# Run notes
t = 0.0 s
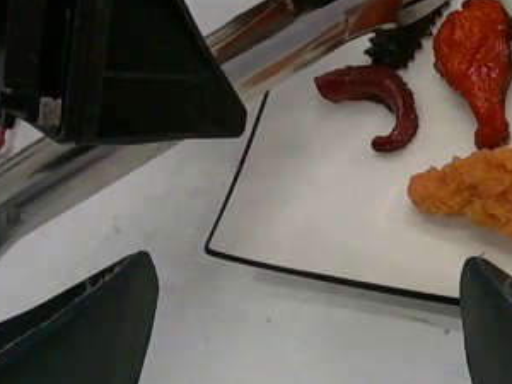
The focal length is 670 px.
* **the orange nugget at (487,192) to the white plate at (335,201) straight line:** 9.0 centimeters
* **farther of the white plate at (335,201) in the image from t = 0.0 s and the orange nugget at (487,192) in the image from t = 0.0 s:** the white plate
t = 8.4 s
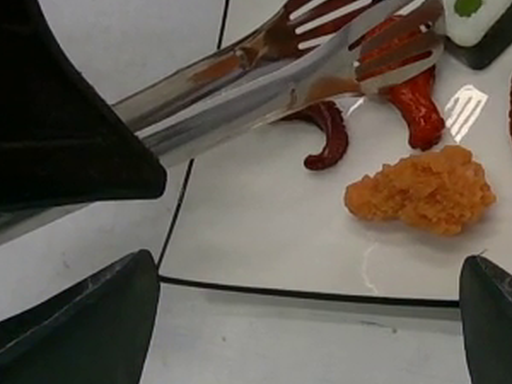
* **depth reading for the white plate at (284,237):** 33.8 centimeters
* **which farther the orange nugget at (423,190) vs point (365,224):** point (365,224)
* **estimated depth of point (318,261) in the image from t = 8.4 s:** 32.4 centimeters
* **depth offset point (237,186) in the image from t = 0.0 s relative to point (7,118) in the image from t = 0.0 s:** 14.0 centimeters
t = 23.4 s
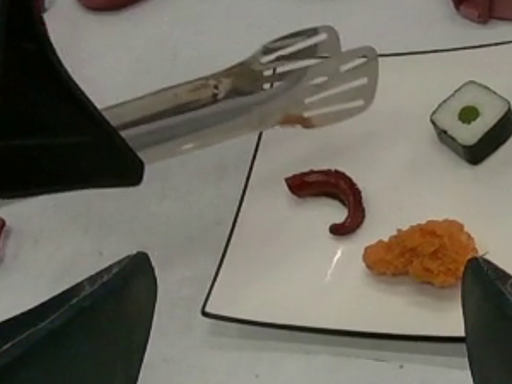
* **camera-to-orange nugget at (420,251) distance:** 36.2 centimeters
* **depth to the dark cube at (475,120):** 40.9 centimeters
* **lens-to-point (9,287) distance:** 53.8 centimeters
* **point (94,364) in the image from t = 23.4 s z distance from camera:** 11.6 centimeters
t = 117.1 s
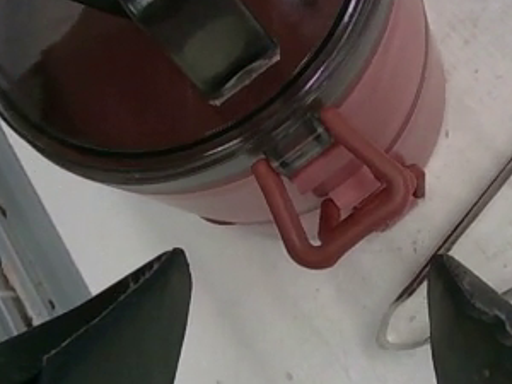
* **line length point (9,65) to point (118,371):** 14.7 centimeters
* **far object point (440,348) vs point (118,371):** point (440,348)
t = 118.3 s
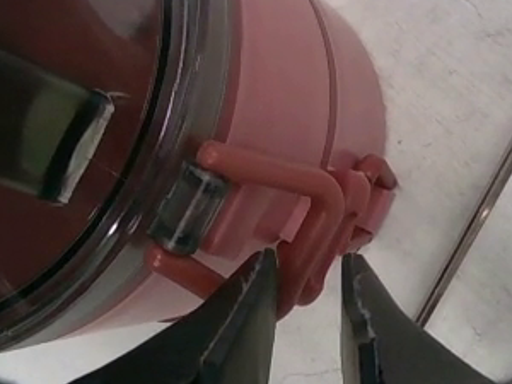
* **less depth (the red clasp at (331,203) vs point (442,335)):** the red clasp at (331,203)
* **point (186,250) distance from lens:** 14.1 centimeters
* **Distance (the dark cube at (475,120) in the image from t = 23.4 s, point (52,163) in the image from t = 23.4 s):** 25.3 centimeters
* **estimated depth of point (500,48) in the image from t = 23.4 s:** 44.5 centimeters
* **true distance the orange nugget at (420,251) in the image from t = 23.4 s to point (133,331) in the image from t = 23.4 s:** 25.3 centimeters
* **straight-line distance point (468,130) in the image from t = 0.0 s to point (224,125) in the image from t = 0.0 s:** 12.0 centimeters
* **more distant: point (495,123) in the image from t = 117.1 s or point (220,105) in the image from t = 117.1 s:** point (495,123) in the image from t = 117.1 s
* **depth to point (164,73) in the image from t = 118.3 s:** 13.7 centimeters
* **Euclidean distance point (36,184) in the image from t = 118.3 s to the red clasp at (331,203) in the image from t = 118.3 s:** 6.2 centimeters
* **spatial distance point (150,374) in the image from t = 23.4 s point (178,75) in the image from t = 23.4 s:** 26.5 centimeters
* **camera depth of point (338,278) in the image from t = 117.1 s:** 32.5 centimeters
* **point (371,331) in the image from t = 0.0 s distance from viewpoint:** 30.6 centimeters
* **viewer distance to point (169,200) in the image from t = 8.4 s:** 39.7 centimeters
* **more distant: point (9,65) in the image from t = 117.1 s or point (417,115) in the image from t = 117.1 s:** point (417,115) in the image from t = 117.1 s
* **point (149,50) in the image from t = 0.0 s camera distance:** 23.8 centimeters
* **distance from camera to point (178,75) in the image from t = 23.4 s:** 59.2 centimeters
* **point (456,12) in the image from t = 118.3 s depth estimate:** 26.1 centimeters
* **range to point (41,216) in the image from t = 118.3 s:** 14.8 centimeters
